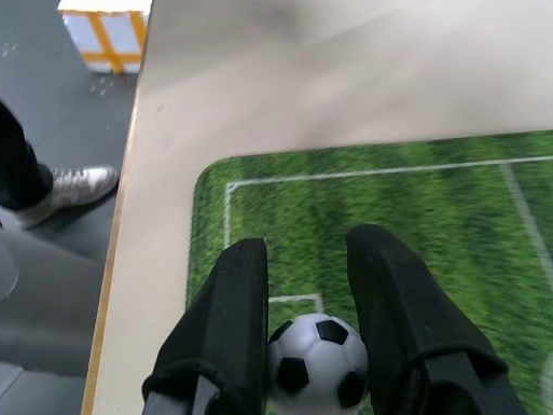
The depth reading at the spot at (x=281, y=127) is 18 cm.
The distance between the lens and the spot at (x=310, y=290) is 14 cm.
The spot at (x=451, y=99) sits 18 cm from the camera.
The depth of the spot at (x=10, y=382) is 77 cm.
